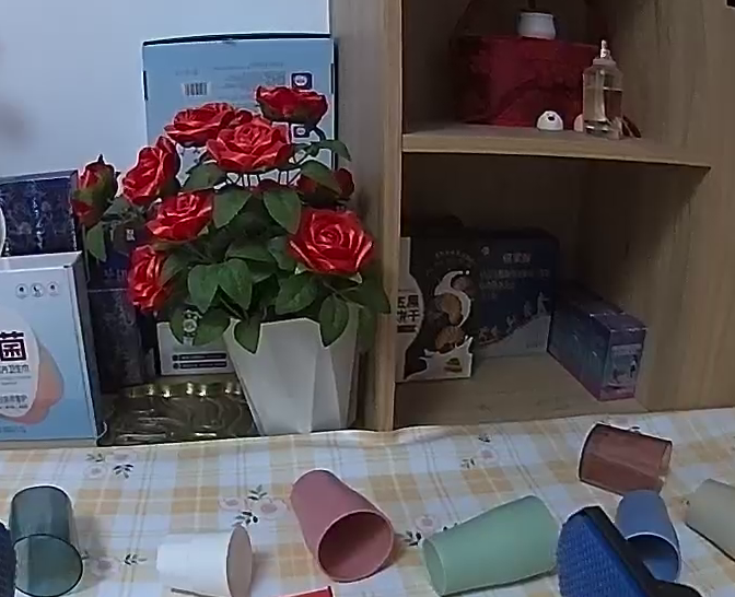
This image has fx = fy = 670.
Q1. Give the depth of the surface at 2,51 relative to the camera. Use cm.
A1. 87.6 cm.

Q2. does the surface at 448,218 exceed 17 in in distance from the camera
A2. Yep.

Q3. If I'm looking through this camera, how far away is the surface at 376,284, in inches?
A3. 27.2 in.

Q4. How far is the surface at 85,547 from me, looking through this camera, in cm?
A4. 55.6 cm.

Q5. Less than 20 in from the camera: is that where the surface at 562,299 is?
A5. Nope.

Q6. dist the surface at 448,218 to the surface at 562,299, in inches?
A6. 8.9 in.

